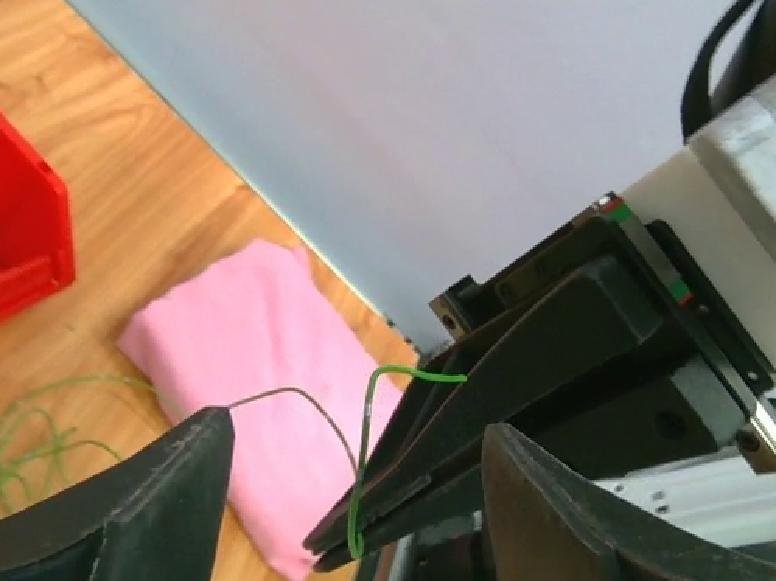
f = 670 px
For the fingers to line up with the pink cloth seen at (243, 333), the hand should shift 9.2 cm left.
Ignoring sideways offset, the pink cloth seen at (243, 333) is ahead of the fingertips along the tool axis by 25.4 cm.
